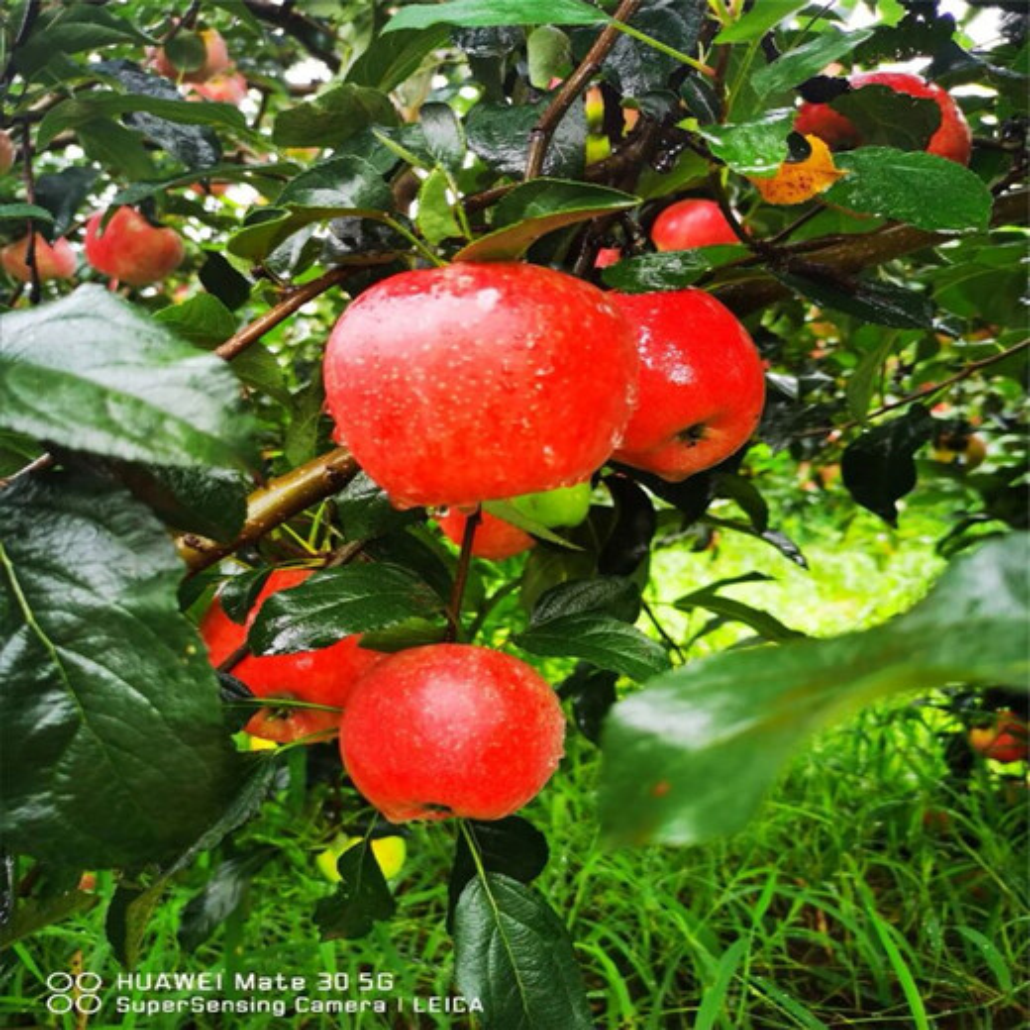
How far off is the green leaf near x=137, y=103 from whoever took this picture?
581 millimetres

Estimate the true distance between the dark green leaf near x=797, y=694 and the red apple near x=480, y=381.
135 millimetres

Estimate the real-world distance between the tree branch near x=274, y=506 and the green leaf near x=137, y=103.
203 millimetres

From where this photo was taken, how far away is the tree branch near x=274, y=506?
466 millimetres

